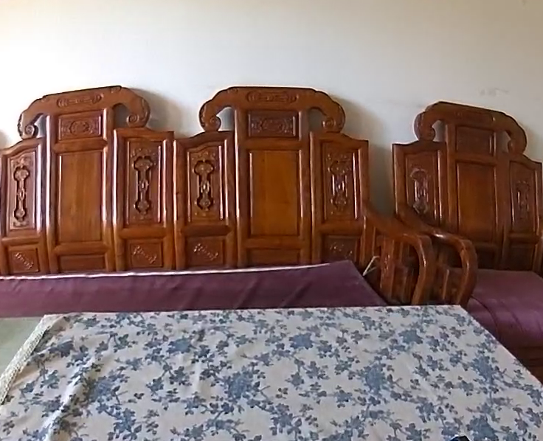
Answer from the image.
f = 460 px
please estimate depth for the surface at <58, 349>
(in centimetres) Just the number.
76.7
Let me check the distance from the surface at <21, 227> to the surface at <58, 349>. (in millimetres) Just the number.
978
